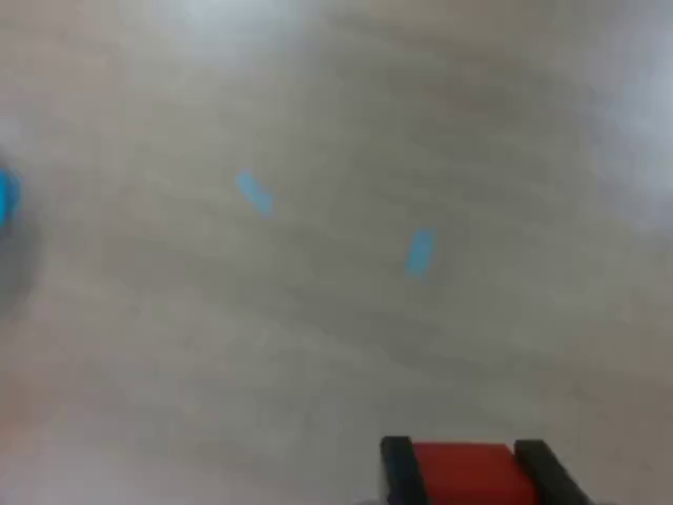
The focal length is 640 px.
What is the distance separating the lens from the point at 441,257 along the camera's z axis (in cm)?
34.4

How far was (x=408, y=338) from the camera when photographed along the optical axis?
1.171ft

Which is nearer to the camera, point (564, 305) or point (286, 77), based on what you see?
point (286, 77)

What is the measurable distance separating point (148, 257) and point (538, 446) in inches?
9.82

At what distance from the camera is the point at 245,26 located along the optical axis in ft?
1.030

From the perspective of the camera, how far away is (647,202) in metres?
0.334

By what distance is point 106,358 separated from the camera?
14.31 inches

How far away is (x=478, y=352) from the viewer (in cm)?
35.9

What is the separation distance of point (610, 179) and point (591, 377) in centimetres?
11.1

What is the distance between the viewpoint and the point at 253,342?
359mm

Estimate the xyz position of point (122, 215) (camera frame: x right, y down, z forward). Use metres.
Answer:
(-0.112, -0.021, 0.341)

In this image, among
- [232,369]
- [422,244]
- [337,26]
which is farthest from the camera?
[232,369]

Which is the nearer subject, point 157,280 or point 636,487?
point 157,280

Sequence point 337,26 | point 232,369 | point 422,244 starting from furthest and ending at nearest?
point 232,369, point 422,244, point 337,26

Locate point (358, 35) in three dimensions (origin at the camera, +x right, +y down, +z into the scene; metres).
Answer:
(0.011, -0.107, 0.314)

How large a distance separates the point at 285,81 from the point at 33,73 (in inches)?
4.91

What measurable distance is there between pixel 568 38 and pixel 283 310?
0.200 meters

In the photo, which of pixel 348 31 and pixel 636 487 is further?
pixel 636 487

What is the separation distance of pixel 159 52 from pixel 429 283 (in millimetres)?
182

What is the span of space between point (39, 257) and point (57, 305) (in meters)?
0.028

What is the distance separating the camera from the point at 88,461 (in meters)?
0.382

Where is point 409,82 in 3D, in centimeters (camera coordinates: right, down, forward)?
(3.7, -8.5, 32.0)

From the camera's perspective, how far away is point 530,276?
0.346 meters
